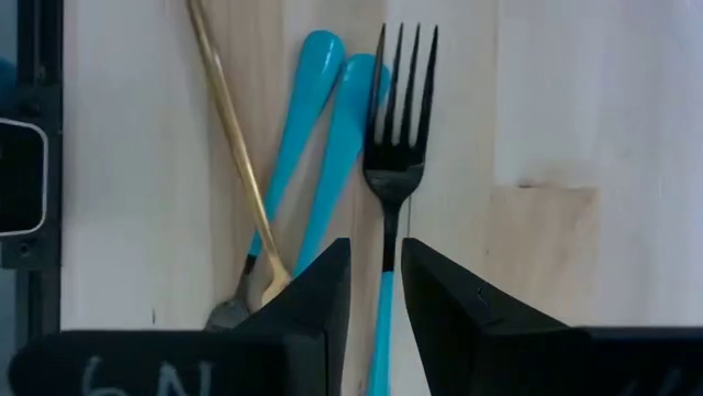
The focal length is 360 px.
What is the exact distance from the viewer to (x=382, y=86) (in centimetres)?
14.9

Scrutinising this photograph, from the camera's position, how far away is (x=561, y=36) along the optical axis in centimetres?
14.8

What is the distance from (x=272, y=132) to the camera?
0.500 ft

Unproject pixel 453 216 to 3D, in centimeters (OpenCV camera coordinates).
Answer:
(4.4, 0.9, 15.0)

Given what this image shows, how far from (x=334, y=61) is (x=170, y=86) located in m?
0.072

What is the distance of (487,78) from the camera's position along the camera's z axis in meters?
0.149

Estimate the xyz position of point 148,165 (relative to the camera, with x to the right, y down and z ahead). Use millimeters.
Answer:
(-87, -13, 155)

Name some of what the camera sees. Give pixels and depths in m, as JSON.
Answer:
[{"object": "teal handle", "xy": [354, 116], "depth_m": 0.149}]

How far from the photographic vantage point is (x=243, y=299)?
15.2 centimetres

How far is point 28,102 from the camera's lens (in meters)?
0.148

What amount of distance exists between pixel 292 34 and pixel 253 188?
0.221 ft

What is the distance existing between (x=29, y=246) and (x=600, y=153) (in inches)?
9.62

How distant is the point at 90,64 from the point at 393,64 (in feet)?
0.433

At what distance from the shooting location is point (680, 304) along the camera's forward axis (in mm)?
147

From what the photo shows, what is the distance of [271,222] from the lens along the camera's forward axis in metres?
0.152
